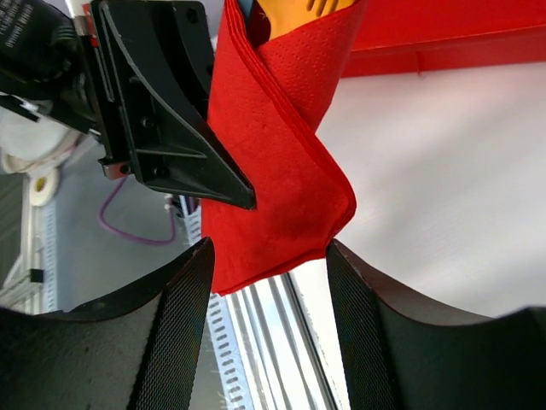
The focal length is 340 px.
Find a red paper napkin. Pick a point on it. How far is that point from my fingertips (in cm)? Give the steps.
Where the fingertips would meet: at (267, 245), depth ~ 14.9 cm
Red paper napkin: at (271, 91), depth ~ 13.0 cm
Ahead = object depth - fingertip depth = 13.0 - 14.9 = -1.9 cm
Right of the fingertips ~ 0.2 cm
Down from the fingertips ~ -6.2 cm
Straight-line distance = sqrt(ahead**2 + right**2 + down**2) = sqrt((-1.9)**2 + 0.2**2 + (-6.2)**2) = 6.5 cm
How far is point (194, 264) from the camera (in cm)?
11.0
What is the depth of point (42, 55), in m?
0.211
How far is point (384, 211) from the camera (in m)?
0.389
